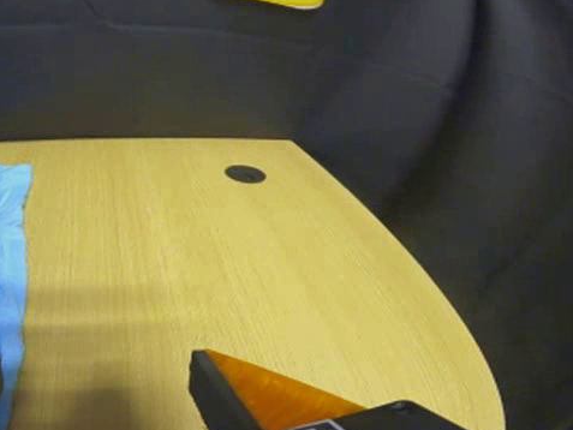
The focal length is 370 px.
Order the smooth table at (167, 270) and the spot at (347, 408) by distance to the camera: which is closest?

The spot at (347, 408)

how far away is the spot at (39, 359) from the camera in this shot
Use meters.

0.192 meters

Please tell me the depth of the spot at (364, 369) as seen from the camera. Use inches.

11.5 inches

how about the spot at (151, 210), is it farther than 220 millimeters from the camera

Yes

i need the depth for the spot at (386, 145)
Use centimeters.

65.8 centimeters

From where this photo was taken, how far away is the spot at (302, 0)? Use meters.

0.450 meters

